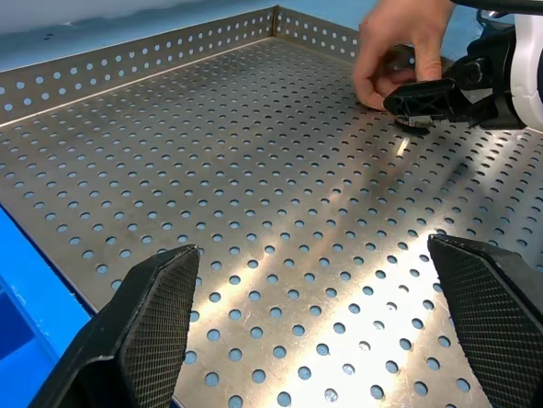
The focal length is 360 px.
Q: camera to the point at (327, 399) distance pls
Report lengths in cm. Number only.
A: 16.4
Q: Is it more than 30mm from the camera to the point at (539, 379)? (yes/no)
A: Yes
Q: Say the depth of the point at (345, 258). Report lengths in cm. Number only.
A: 22.2
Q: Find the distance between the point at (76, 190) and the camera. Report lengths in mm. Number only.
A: 249
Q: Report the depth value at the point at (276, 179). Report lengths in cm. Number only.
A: 27.1
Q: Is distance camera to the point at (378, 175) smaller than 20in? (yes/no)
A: Yes
